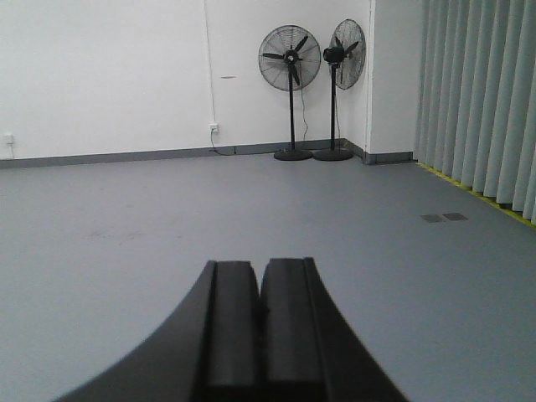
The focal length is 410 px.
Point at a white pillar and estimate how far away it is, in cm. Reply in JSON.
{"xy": [395, 75], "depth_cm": 349.2}
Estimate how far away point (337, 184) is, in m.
3.219
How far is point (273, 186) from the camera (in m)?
3.277
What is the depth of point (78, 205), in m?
3.062
